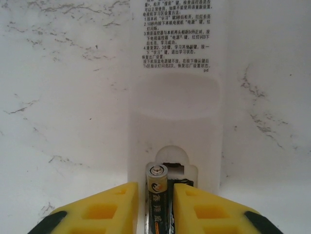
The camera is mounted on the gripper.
Operator: Required end-effector translation to the white remote @ (x=175, y=122)? Reply in plain English.
Robot: 9 mm right, 32 mm up and 13 mm forward from the fingertips.
